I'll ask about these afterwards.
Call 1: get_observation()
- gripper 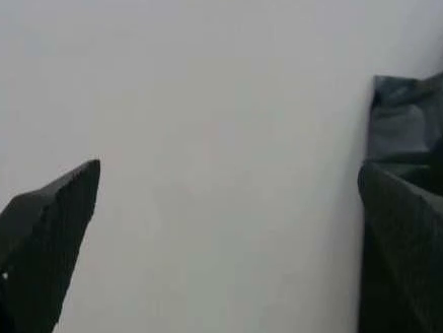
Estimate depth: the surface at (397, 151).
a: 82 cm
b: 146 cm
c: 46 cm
c

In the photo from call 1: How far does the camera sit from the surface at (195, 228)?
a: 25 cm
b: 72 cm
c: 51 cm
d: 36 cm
c

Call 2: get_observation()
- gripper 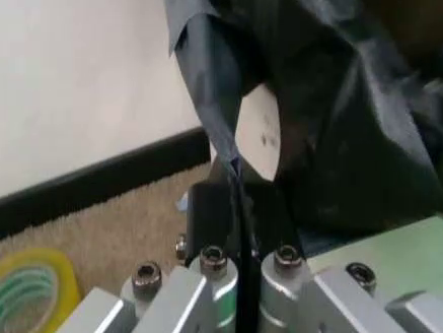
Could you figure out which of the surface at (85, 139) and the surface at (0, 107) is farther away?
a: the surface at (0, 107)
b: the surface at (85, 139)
b

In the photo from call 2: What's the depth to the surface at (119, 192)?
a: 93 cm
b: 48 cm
b

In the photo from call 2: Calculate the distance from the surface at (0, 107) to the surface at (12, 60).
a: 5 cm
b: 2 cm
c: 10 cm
a

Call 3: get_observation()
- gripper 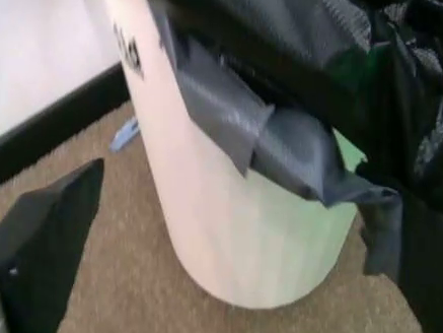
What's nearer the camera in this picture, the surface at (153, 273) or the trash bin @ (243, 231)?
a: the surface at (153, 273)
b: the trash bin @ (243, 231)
b

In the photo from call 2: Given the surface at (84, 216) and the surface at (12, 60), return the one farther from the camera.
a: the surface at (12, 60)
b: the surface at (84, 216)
b

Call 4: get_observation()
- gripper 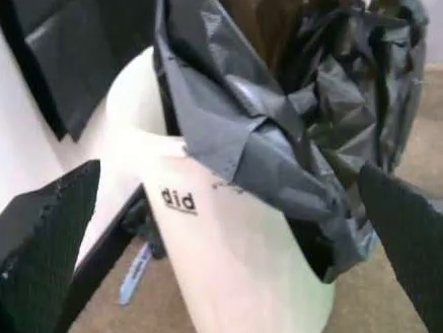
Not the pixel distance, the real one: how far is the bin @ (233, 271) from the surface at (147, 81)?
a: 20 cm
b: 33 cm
a

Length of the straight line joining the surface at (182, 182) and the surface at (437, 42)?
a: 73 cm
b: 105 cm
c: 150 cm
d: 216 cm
a

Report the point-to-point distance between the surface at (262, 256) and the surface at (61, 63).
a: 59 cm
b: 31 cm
b

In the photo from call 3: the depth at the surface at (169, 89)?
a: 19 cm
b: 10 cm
a

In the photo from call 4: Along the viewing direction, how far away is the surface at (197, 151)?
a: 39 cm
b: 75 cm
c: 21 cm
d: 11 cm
c

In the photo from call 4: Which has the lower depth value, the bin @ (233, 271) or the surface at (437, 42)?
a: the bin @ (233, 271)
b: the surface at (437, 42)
a

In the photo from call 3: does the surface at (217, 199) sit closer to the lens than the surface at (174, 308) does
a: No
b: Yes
b

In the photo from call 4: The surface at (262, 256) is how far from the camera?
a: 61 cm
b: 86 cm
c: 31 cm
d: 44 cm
c

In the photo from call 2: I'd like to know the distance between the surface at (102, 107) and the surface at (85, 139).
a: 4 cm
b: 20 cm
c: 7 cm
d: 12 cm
a

